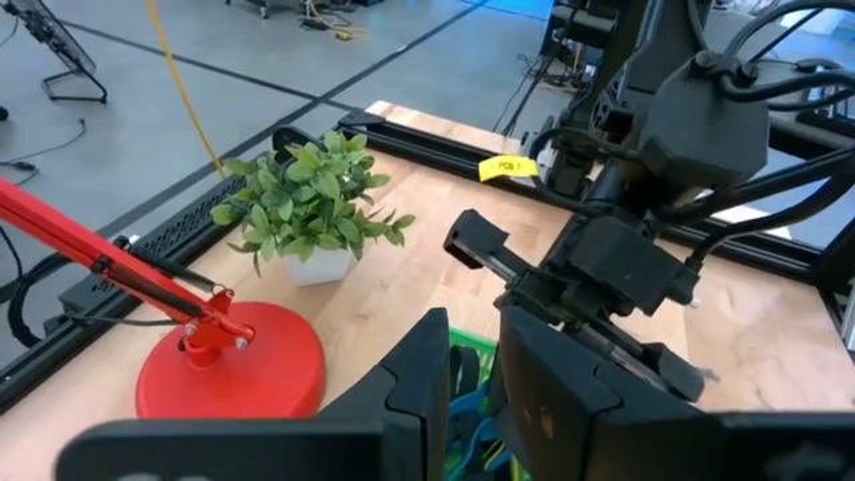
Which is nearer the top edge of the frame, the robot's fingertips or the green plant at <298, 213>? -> The green plant at <298, 213>.
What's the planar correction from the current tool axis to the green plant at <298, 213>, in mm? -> 127 millimetres to the left, 47 millimetres down.
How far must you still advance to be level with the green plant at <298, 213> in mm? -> Around 268 millimetres.
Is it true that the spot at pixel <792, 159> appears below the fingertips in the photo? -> No.
